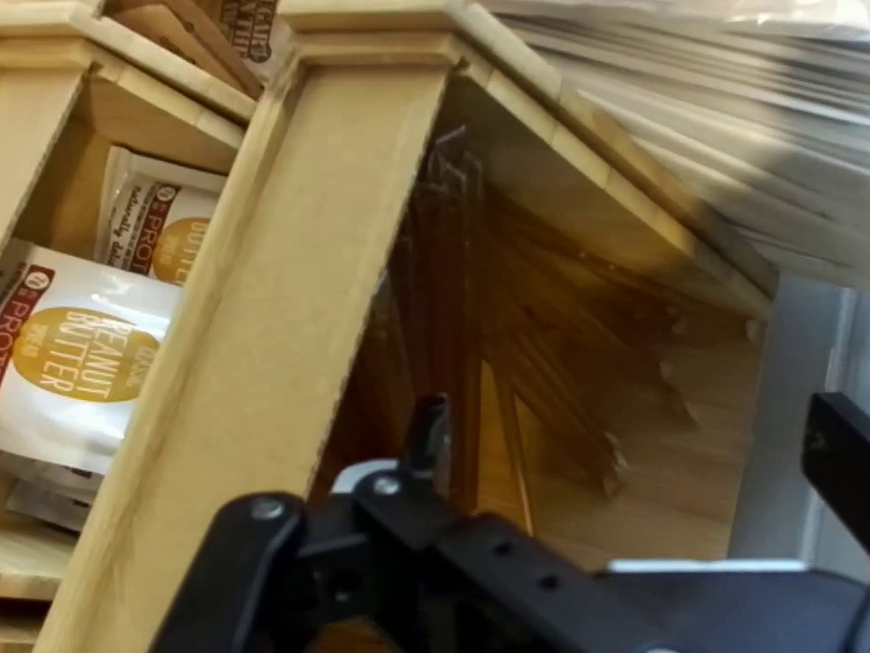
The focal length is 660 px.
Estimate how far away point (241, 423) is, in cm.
14.2
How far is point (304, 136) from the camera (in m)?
0.161
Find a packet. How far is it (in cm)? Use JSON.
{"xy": [36, 393], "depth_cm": 22.0}
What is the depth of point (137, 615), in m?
0.136
